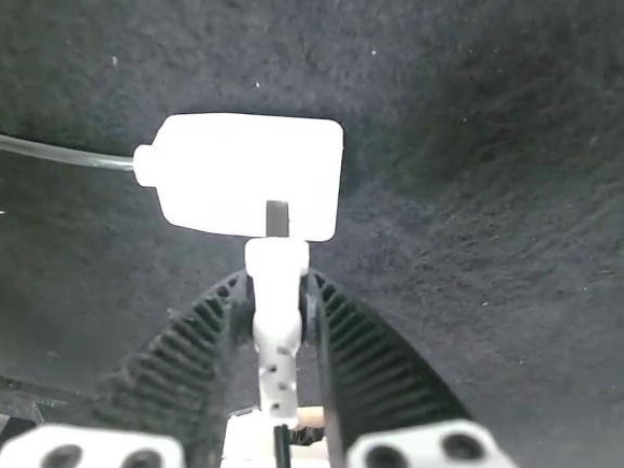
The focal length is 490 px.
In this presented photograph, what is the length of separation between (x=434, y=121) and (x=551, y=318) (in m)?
0.104

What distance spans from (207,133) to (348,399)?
0.077 meters

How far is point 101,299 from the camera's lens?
196mm

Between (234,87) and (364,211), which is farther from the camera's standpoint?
(364,211)

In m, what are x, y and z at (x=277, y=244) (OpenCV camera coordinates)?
(-0.009, 0.003, 0.124)

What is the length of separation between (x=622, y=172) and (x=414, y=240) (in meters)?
0.061

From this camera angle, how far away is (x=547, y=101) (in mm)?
123

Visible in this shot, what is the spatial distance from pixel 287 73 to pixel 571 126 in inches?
2.96

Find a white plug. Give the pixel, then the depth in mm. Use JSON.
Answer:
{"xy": [277, 325], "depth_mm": 126}

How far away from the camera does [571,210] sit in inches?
5.87

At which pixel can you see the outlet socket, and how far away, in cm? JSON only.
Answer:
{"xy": [250, 174], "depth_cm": 12.6}

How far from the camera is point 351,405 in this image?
0.289 feet

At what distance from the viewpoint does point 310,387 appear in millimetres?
233

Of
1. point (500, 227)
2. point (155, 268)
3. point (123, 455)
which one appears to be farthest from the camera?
point (155, 268)

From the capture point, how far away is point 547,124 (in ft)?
0.420

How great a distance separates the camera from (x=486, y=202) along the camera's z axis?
0.488ft

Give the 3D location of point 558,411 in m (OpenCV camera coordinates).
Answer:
(0.120, 0.086, 0.241)

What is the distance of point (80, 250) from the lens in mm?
175

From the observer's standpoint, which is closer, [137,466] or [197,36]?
[137,466]
